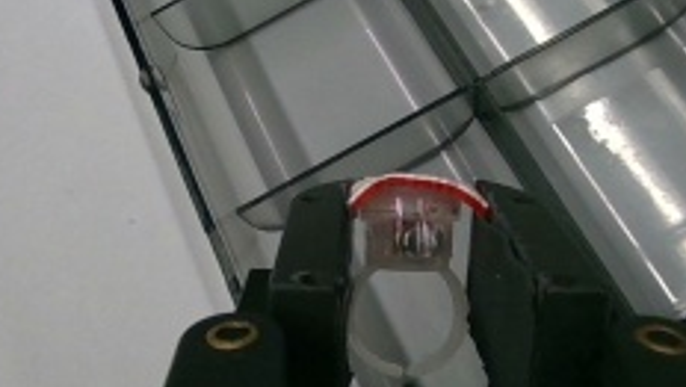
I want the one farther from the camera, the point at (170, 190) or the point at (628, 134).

The point at (170, 190)

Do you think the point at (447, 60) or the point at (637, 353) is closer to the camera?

The point at (637, 353)

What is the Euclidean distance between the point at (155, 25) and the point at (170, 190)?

1.7 in

